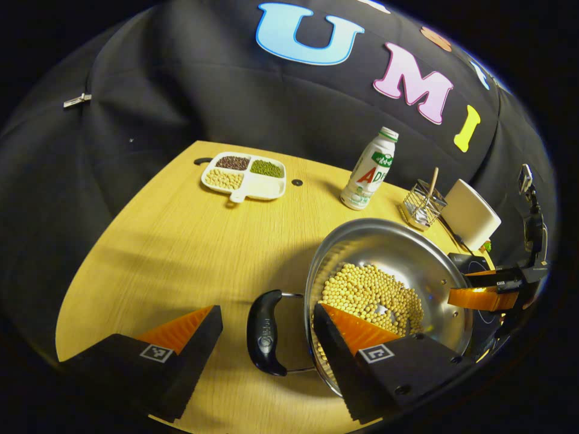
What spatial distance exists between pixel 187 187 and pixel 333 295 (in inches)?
11.91

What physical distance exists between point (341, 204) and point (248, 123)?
0.368 meters

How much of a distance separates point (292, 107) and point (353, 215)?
0.387 metres

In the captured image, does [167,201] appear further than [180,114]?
No

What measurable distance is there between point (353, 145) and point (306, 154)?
6.63 inches

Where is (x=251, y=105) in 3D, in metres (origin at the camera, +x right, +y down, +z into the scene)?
(-0.098, -0.359, 0.455)

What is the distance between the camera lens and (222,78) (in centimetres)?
37.0

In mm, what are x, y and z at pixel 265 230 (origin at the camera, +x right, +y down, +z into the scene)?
(-35, 23, 279)

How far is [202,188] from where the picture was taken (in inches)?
12.29

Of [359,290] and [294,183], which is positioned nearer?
[359,290]

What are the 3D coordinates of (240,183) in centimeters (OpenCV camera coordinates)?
(-8.7, -6.9, 33.2)

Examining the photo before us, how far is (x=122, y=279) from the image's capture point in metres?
0.145

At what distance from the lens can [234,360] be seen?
0.129 metres

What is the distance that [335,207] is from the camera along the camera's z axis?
38.9 cm

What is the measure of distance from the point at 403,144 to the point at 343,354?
29.57 inches

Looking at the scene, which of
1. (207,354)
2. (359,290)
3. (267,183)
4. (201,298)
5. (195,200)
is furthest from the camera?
(267,183)

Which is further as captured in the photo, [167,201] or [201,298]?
[167,201]

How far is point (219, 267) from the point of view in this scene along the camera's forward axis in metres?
0.209

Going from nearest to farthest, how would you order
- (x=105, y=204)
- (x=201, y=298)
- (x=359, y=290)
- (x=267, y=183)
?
(x=201, y=298) → (x=359, y=290) → (x=267, y=183) → (x=105, y=204)

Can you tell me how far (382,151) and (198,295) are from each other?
1.260ft

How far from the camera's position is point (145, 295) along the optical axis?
5.77 inches

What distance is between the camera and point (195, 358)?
68 mm

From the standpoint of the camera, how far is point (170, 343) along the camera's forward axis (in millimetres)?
70
